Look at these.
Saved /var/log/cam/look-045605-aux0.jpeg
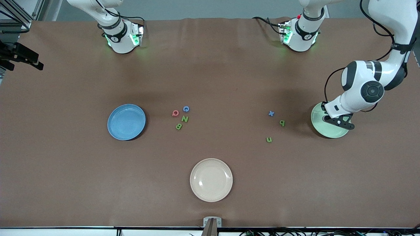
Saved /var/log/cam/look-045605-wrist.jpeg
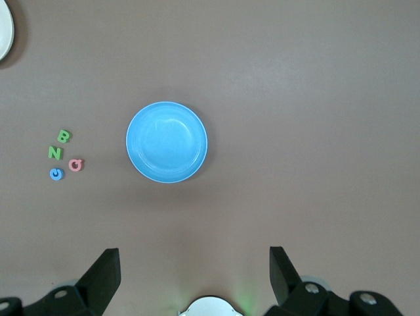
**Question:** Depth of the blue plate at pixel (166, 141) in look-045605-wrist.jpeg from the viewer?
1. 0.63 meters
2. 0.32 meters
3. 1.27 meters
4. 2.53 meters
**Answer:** 1

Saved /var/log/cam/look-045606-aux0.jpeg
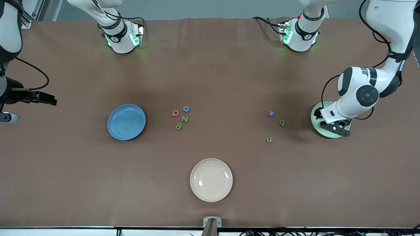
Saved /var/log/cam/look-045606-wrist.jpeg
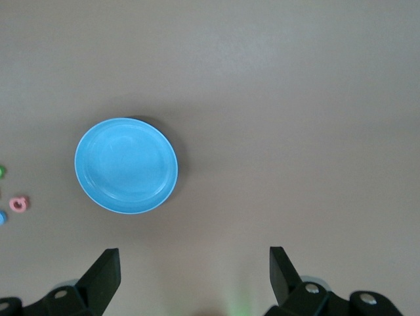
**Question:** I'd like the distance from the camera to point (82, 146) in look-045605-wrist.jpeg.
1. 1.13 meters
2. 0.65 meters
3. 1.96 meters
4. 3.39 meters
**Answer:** 2

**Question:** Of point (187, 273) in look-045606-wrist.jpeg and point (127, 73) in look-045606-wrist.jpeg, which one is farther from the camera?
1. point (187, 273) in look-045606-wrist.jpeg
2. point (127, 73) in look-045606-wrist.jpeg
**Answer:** 1

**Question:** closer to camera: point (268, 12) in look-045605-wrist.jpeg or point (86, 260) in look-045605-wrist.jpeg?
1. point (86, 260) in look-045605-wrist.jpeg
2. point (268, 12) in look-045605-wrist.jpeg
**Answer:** 2

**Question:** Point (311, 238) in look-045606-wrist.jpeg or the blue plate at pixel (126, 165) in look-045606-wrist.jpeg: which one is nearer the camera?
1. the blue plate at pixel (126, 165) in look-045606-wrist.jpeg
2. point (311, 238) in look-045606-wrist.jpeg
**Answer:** 1

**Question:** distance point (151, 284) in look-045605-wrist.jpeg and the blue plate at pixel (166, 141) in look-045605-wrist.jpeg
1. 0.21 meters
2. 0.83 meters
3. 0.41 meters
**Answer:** 3

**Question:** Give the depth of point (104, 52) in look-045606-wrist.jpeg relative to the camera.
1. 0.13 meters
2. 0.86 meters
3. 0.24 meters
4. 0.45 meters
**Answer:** 4

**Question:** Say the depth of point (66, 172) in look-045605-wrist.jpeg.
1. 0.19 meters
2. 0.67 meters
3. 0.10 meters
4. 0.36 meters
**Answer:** 2

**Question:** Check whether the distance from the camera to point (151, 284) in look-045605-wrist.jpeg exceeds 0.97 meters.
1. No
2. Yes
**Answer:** 1

